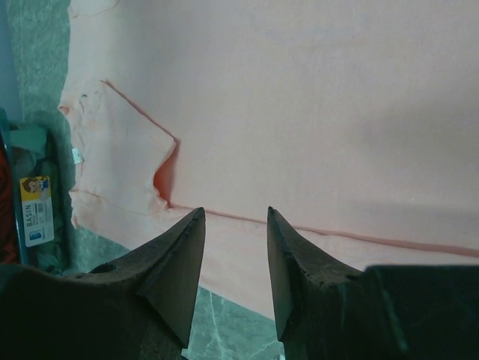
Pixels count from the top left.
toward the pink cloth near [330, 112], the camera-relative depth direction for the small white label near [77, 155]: closer
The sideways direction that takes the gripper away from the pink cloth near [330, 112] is left.
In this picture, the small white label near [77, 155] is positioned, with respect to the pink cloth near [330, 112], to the left.
